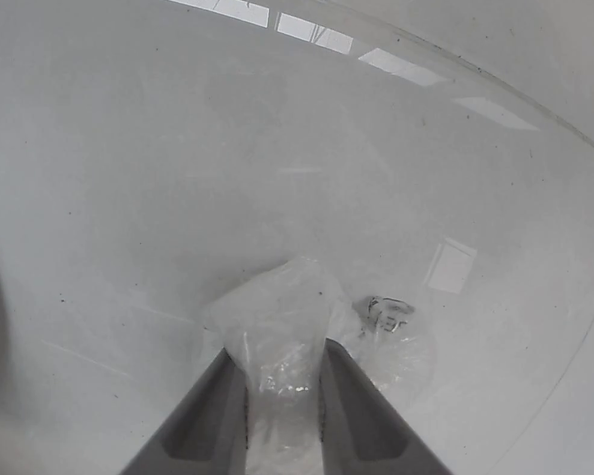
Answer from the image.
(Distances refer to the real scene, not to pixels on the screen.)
As the crow flies, pixel (x=513, y=322) to pixel (x=190, y=188) is 16.2 centimeters.
Measured point to point, pixel (x=258, y=103) and pixel (x=508, y=69) are 10.1 centimeters apart.
A string stretched from pixel (x=255, y=200) to pixel (x=54, y=322) would measure 10.2 centimeters.
Pixel (x=54, y=322) appears at a camera distance of 10.9 centimeters.
The z-distance from the camera to pixel (x=439, y=381) is 14.1 centimeters.
Relative to the camera, pixel (x=513, y=322) sits at a depth of 14.0 centimeters.
